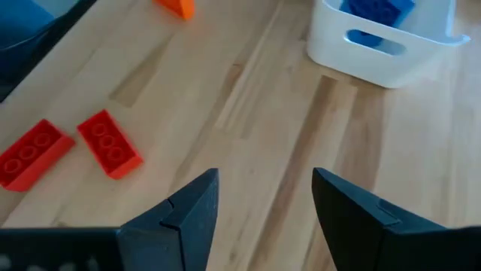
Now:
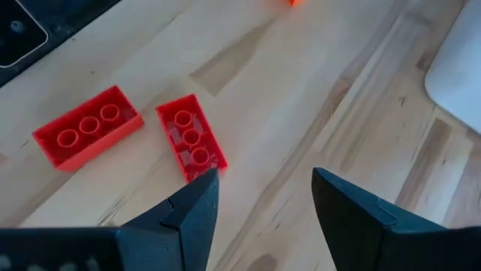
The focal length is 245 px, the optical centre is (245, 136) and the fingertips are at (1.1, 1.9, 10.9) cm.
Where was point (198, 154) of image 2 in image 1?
[114, 153]
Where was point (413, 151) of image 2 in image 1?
[305, 107]
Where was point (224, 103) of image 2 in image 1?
[137, 111]
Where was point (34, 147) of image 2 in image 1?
out of view
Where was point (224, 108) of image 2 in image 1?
[138, 115]
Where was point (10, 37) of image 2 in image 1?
out of view
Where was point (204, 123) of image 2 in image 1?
[115, 128]
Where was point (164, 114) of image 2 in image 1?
[83, 130]
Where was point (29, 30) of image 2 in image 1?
out of view
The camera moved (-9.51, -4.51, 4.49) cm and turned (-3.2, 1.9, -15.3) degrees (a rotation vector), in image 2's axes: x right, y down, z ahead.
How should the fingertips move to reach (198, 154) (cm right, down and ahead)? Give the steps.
In image 1: (114, 153)
Lens distortion: small
Corrected for the turn = (114, 153) rotated by (3.2, -1.9, 15.3) degrees = (105, 103)
Disparity in x = 105 - 198 = -93 px
Pixels from centre = 105 - 245 = -140 px
Depth = (focal length * move right - pixels from centre * move ahead) / disparity = (245 * (-9.51) - (-140) * 4.49) / (-93) = (-2329.95 - (-628.6)) / (-93) = -1701.35 / (-93) = 18.3 cm
Right of the camera = (x - centre x) * depth / focal length = (198 - 245) * 18.3 / 245 = -3.5 cm
Down from the camera = (y - centre y) * depth / focal length = (154 - 136) * 18.3 / 245 = 1.3 cm
Offset = (right, down, depth) - fingertips = (-3.5, 1.3, 18.3) - (1.1, 1.9, 10.9) = (-4.6, -0.6, 7.4) cm
Between the fingers? no
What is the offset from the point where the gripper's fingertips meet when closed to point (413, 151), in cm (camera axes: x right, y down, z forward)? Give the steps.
In image 1: (305, 107)
Lens distortion: small
Corrected for the turn = (305, 107) rotated by (3.2, -1.9, 15.3) degrees = (304, 109)
Disparity in x = 304 - 413 = -109 px
Pixels from centre = 304 - 245 = 59 px
Depth = (focal length * move right - pixels from centre * move ahead) / disparity = (245 * (-9.51) - 59 * 4.49) / (-109) = (-2329.95 - 264.91) / (-109) = -2594.86 / (-109) = 23.8 cm
Right of the camera = (x - centre x) * depth / focal length = (413 - 245) * 23.8 / 245 = 16.3 cm
Down from the camera = (y - centre y) * depth / focal length = (151 - 136) * 23.8 / 245 = 1.5 cm
Offset = (right, down, depth) - fingertips = (16.3, 1.5, 23.8) - (1.1, 1.9, 10.9) = (15.2, -0.4, 12.9) cm
Between the fingers? no
